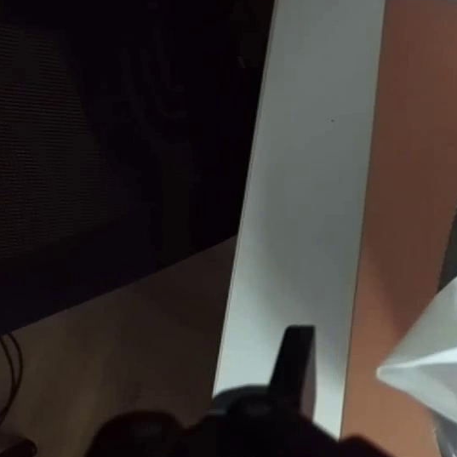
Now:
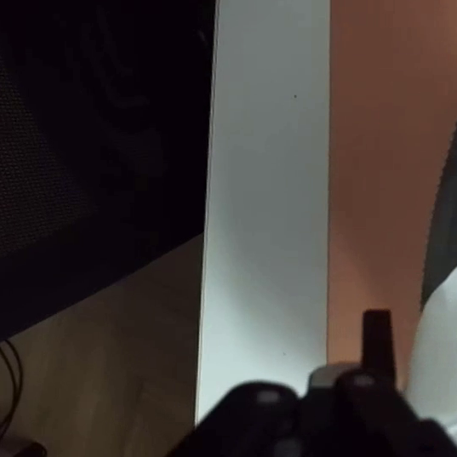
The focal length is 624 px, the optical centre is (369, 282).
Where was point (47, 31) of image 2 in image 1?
[110, 46]
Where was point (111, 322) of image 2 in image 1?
[116, 326]
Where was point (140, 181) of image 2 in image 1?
[179, 186]
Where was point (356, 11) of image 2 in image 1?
[402, 54]
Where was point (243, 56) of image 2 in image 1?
[290, 83]
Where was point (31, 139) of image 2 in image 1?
[86, 139]
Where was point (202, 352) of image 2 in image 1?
[224, 344]
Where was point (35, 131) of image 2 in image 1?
[91, 133]
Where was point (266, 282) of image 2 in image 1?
[290, 284]
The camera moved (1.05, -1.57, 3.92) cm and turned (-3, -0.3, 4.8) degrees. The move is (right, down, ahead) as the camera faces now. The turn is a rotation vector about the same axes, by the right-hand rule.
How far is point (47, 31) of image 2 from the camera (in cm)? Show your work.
In image 1: (110, 46)
Lens distortion: small
With the camera's turn undone = (110, 46) rotated by (3, 0.3, -4.8) degrees = (88, 32)
Disparity in x = 88 − 47 = 41 px
Pixels from centre = 88 − 369 = -281 px
Depth = (focal length × move right − pixels from centre × move ahead) / disparity = (624 × 1.05 − (-281) × 3.92) / 41 = (655.2 − (-1101.52)) / 41 = 1756.72 / 41 = 42.8 cm
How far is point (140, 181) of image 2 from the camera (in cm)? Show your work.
In image 1: (179, 186)
Lens distortion: small
With the camera's turn undone = (179, 186) rotated by (3, 0.3, -4.8) degrees = (172, 169)
Disparity in x = 172 − 140 = 32 px
Pixels from centre = 172 − 369 = -197 px
Depth = (focal length × move right − pixels from centre × move ahead) / disparity = (624 × 1.05 − (-197) × 3.92) / 32 = (655.2 − (-772.24)) / 32 = 1427.44 / 32 = 44.6 cm
